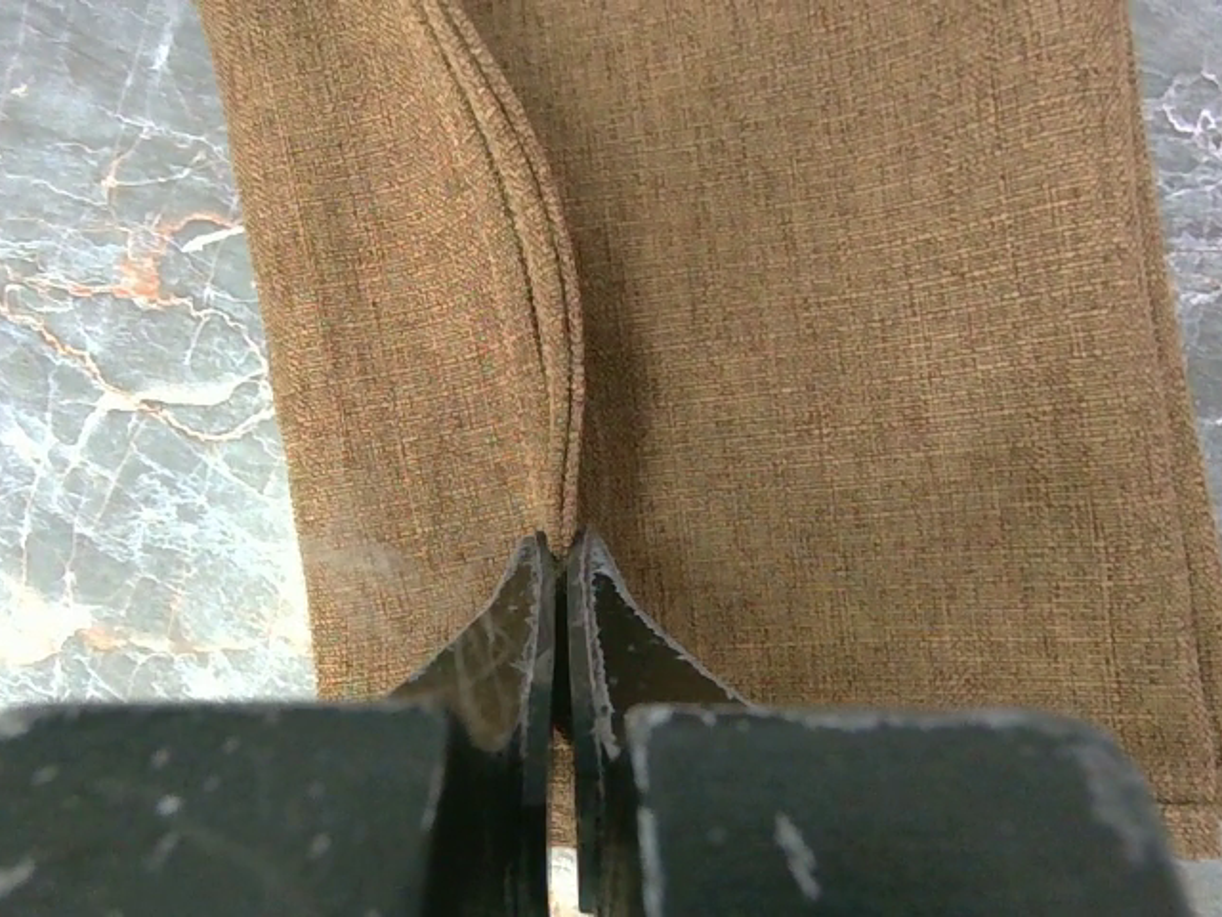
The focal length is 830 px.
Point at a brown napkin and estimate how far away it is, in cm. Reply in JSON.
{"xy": [823, 190], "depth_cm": 15.0}
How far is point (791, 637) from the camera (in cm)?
15.4
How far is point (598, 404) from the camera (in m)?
0.159
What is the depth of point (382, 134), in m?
0.165
